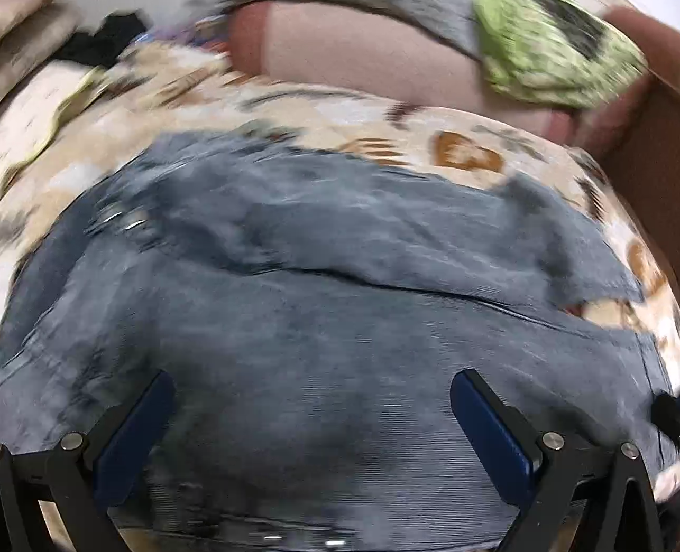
[request] how far is the spot at pixel (x=349, y=467) from the leaf-patterned blanket at (x=461, y=153) in real life
Use meters.
[reply] The distance from the leaf-patterned blanket at (x=461, y=153) to the spot at pixel (x=349, y=467) is 0.411 m.
[request] Is the spot at pixel (x=343, y=246) located more distant from the camera compared to the leaf-patterned blanket at (x=461, y=153)?
[reply] No.
[request] Which object lies further away from the lens, the spot at pixel (x=579, y=364) or the spot at pixel (x=199, y=330)?
[reply] Between the spot at pixel (x=579, y=364) and the spot at pixel (x=199, y=330), the more distant from the lens is the spot at pixel (x=579, y=364).
[request] How far does the spot at pixel (x=444, y=327) lie from the point of view of this shot? Use meters.
[reply] The estimated depth of the spot at pixel (x=444, y=327) from the camera is 0.216 m.
